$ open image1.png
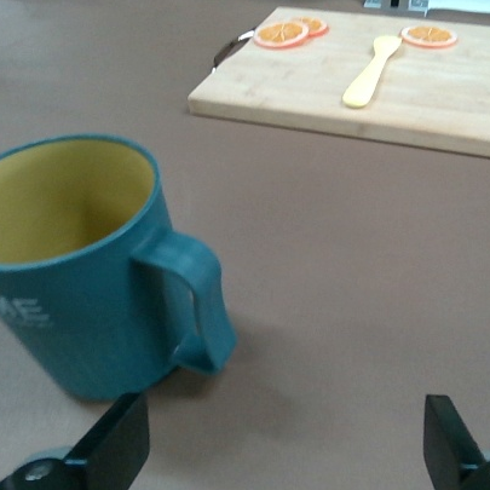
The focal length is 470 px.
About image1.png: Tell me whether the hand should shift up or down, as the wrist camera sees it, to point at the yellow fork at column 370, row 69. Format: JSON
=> {"value": "up"}
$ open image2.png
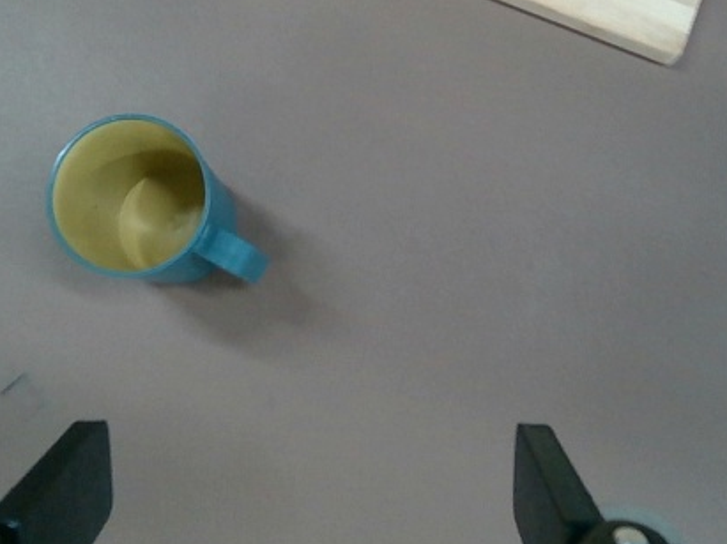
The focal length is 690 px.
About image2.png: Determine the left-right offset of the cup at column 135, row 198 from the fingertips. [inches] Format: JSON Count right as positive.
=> {"right_in": -5.0}
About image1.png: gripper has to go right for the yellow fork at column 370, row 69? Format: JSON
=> {"value": true}
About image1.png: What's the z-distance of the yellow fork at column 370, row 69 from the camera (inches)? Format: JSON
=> {"value_in": 16.7}
